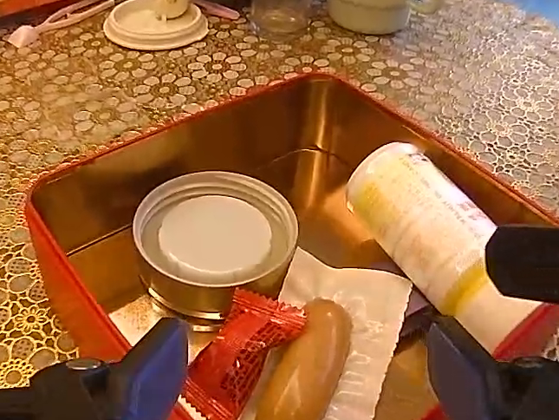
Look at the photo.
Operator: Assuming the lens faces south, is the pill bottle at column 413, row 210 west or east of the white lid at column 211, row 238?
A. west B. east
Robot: A. west
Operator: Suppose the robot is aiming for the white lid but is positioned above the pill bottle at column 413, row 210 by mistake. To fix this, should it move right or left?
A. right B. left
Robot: B. left
